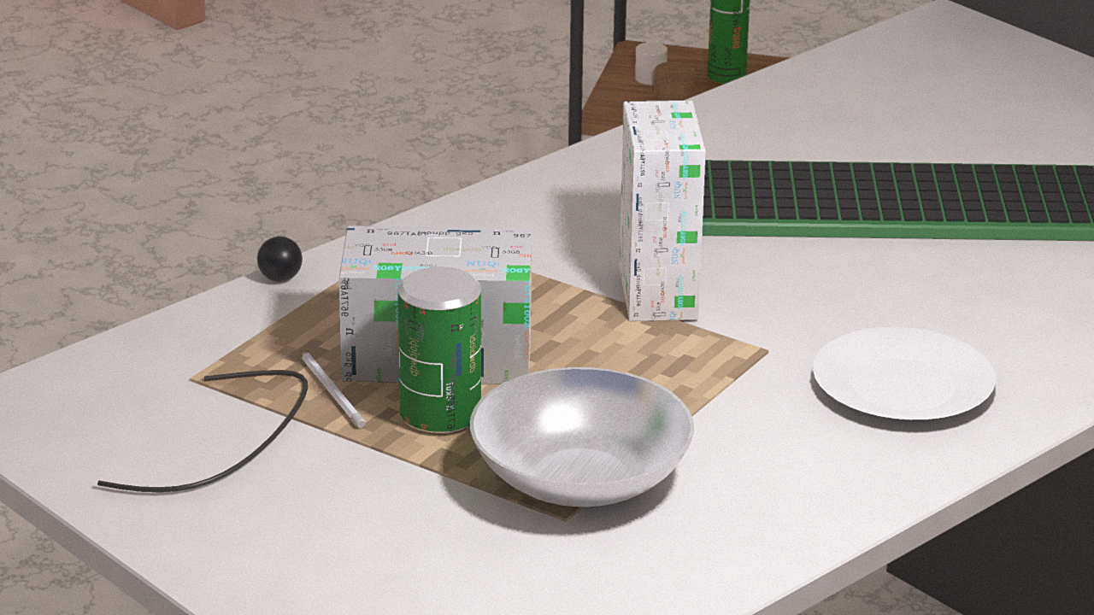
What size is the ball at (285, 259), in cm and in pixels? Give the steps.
Real size ≈ 3.9 cm
Opposite edges: (257, 259), (302, 259)
Apparent size = 302 − 257 = 45 px
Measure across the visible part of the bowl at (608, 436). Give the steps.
Real size ≈ 17.0 cm
Opposite edges: (473, 436), (691, 436)
Apparent size = 691 − 473 = 218 px
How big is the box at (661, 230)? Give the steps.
Real size ≈ 18.7 cm
Opposite edges: (659, 319), (665, 101)
Apparent size = √((665 − 659)² + (319 − 101)²) = 218 px
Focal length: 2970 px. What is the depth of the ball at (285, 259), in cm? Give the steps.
Depth = focal length × real size ÷ apparent size = 2970 × 3.9 ÷ 45 = 257.4 cm
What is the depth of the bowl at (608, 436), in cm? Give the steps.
Depth = focal length × real size ÷ apparent size = 2970 × 17.0 ÷ 218 = 231.6 cm
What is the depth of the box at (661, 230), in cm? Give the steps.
Depth = focal length × real size ÷ apparent size = 2970 × 18.7 ÷ 218 = 254.8 cm
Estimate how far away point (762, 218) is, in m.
2.685
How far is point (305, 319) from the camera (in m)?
2.538
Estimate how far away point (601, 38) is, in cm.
487.7
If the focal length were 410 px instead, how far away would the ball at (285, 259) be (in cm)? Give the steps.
Depth = focal length × real size ÷ apparent size = 410 × 3.9 ÷ 45 = 35.5 cm
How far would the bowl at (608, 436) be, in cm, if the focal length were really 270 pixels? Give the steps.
Depth = focal length × real size ÷ apparent size = 270 × 17.0 ÷ 218 = 21.1 cm
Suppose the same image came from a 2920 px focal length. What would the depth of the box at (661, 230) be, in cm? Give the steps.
Depth = focal length × real size ÷ apparent size = 2920 × 18.7 ÷ 218 = 250.5 cm
